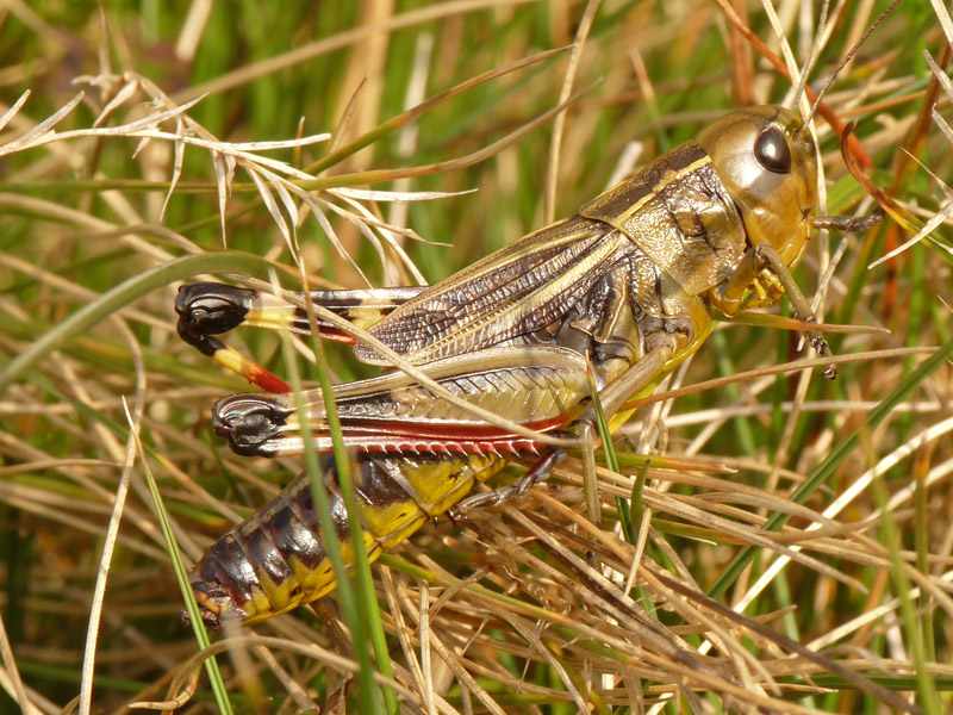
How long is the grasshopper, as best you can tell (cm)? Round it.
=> 4
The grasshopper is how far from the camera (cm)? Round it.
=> 7
